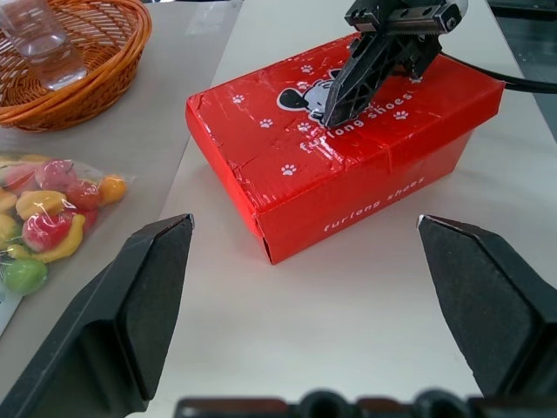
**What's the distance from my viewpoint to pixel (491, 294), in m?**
0.070

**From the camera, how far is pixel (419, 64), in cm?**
22.0

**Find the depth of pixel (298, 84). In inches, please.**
9.9

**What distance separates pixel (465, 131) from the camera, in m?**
0.226

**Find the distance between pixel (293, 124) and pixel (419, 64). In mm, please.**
91

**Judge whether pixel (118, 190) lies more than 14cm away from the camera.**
yes

